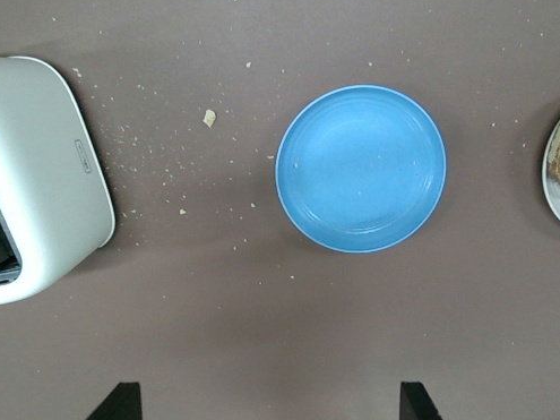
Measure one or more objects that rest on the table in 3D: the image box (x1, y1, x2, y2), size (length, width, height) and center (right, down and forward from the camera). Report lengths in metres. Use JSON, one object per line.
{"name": "blue plate", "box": [276, 85, 446, 252], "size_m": [0.194, 0.193, 0.017], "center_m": [0.096, -0.045, 0.522]}

